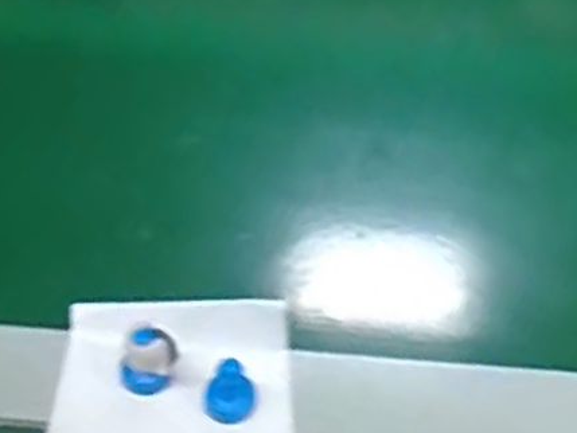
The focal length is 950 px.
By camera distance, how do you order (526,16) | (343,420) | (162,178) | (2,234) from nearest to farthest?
(343,420)
(526,16)
(2,234)
(162,178)

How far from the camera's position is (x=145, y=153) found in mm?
930

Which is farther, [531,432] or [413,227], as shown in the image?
[413,227]

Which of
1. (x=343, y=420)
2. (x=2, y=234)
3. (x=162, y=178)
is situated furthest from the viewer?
(x=162, y=178)

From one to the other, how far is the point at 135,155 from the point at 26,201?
4.47 inches

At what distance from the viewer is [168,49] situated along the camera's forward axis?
0.878 meters

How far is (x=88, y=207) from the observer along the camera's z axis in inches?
35.80

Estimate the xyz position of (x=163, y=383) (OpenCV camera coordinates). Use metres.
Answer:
(-0.046, 0.062, 0.356)

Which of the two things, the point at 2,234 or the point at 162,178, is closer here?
the point at 2,234

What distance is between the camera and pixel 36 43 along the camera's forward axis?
2.611ft

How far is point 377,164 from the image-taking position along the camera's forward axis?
3.006 feet

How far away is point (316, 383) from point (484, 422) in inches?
2.53

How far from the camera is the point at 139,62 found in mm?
871

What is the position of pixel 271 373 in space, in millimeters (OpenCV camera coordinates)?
(-6, 59, 360)

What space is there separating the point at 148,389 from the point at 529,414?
141 millimetres

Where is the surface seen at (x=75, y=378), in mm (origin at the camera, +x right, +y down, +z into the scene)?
(-78, 59, 356)

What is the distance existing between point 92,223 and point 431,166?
1.068 ft

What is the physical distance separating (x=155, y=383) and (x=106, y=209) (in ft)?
1.904

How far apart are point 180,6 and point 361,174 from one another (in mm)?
235

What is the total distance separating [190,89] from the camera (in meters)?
0.910

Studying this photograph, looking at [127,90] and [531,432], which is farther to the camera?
[127,90]

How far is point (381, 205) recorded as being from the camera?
955mm

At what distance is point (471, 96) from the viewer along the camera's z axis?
2.755 feet
